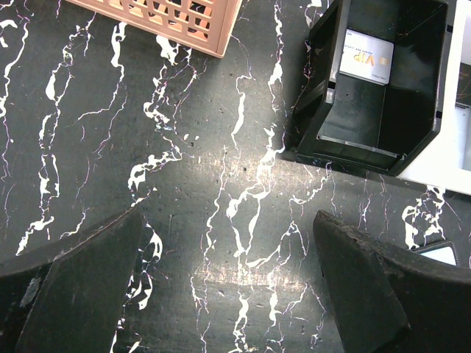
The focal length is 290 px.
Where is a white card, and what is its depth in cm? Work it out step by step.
Location: (366, 57)
Edge pixels: (361, 79), (373, 36)
Size in the image = √((373 − 361)² + (79 − 36)²) = 45 px
Real size ≈ 5.6 cm
Distance from the camera = focal length × real size ÷ size in the image = 290 × 5.6 ÷ 45 = 36.1 cm
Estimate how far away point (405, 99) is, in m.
0.32
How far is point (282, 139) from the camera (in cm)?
32.8
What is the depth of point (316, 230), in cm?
14.3
